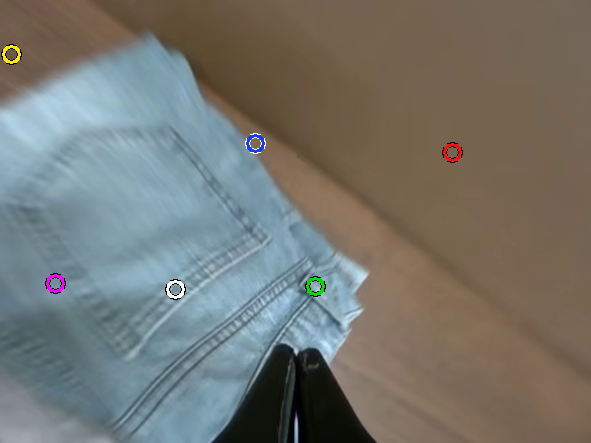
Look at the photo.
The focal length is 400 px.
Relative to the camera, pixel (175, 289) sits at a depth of 264 mm.
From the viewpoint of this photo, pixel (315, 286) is 313 mm away.
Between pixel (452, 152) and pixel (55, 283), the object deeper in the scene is pixel (452, 152).
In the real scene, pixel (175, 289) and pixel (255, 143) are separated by 194 mm, point to point.
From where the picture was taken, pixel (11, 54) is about 329 mm away.
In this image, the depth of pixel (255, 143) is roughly 408 mm.
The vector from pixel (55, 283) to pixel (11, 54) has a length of 222 mm.
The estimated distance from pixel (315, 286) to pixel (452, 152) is 171 mm.
